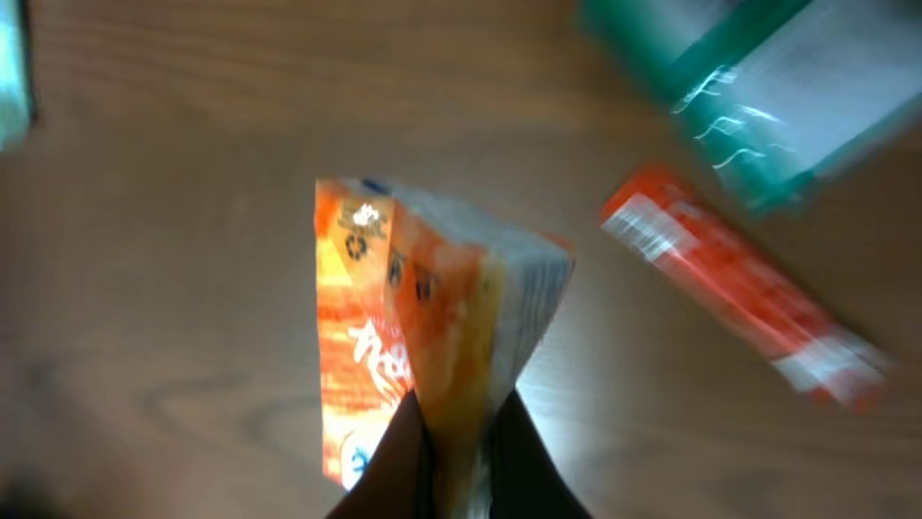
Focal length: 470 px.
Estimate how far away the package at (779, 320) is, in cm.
24.9
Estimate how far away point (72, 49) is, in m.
0.307
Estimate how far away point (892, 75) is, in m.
0.199
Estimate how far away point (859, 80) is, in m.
0.202
